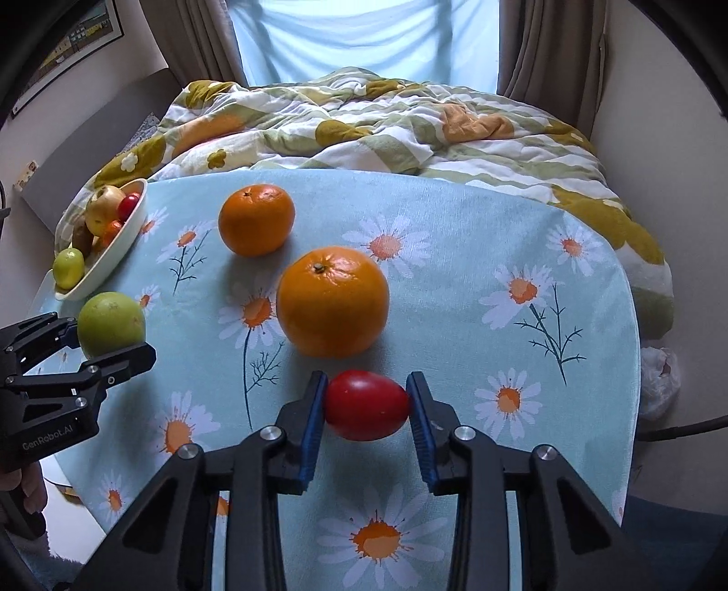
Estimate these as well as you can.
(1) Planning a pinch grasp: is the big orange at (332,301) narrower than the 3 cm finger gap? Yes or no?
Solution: No.
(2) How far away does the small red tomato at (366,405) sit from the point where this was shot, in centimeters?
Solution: 10.2 cm.
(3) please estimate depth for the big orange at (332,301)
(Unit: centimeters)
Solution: 11.9 cm.
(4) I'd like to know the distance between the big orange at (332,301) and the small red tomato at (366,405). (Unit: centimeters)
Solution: 4.6 cm.
